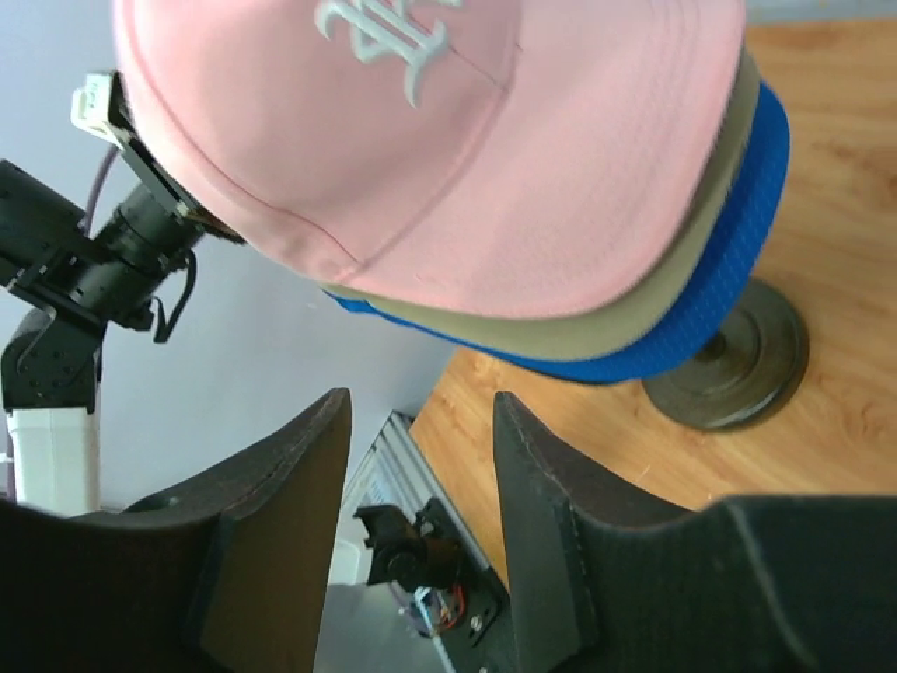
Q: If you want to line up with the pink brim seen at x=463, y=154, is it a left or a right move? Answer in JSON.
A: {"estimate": "right"}
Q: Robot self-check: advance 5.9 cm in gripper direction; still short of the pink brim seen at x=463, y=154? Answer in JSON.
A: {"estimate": true}
